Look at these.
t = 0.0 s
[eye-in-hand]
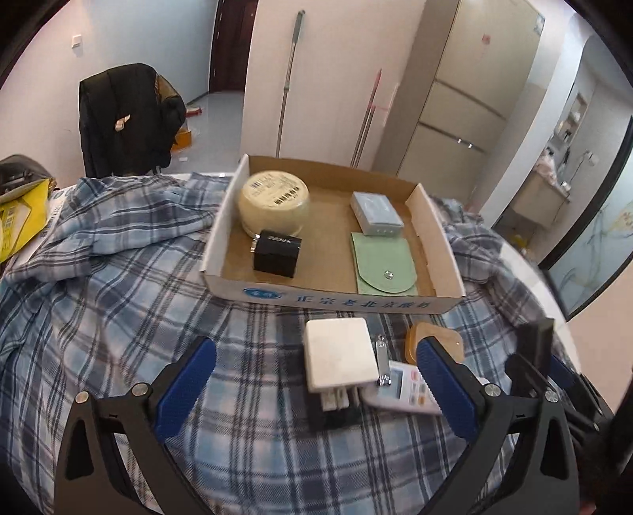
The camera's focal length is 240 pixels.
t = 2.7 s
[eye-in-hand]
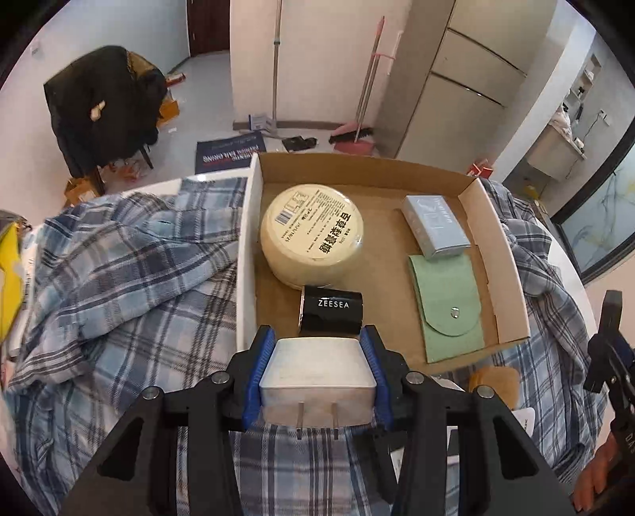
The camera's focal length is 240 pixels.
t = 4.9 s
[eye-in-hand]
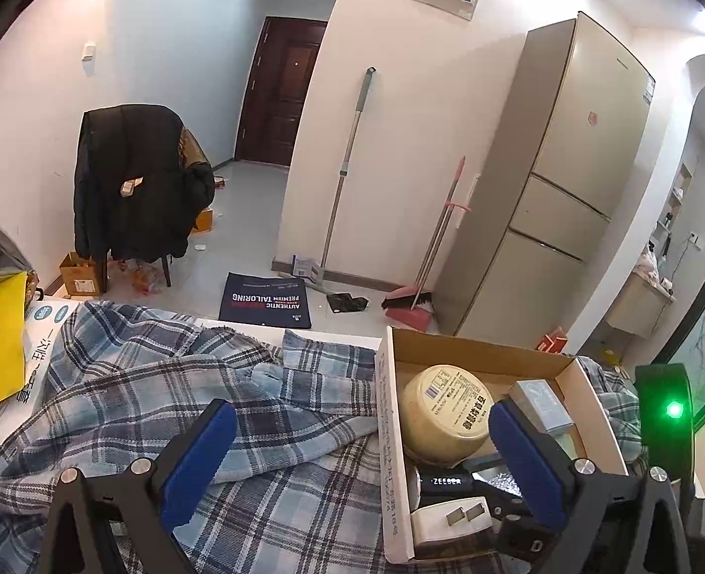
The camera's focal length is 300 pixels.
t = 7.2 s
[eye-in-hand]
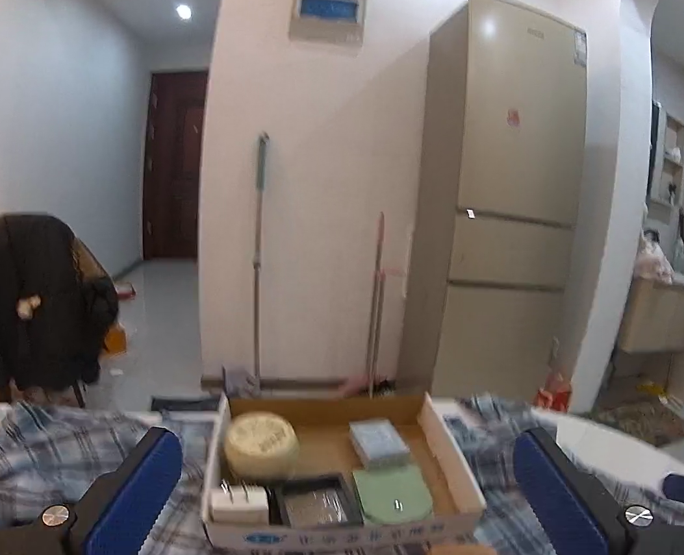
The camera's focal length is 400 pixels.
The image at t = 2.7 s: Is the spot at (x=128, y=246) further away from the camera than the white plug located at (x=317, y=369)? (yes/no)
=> yes
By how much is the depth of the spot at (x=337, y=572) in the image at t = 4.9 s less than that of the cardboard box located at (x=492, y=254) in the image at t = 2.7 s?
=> 8.9 cm
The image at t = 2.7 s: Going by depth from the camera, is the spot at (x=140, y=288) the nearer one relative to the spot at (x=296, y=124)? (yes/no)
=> yes
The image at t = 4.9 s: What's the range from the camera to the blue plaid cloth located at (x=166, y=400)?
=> about 16.4 cm
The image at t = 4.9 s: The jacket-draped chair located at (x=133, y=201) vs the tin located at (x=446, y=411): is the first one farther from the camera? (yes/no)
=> yes
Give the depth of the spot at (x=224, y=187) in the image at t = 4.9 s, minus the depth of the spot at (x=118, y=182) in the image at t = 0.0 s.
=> 250.1 cm
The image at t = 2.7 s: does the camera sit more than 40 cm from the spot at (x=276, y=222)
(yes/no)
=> no
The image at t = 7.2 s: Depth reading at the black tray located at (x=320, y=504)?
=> about 32.7 cm
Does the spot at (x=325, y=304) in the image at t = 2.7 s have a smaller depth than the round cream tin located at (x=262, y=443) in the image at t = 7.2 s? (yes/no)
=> yes
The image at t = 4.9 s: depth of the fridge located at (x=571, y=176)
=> about 93.1 cm
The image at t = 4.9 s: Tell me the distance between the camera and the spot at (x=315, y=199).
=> about 151.5 cm
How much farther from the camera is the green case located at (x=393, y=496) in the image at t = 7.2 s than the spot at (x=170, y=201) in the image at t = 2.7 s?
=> 13.5 cm
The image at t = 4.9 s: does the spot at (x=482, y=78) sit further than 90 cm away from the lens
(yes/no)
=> yes
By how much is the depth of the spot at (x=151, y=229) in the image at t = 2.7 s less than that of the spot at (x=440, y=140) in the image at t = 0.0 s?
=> 83.0 cm
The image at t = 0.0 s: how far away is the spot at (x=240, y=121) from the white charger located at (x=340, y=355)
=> about 281.5 cm
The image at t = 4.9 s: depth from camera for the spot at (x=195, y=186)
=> about 104.8 cm
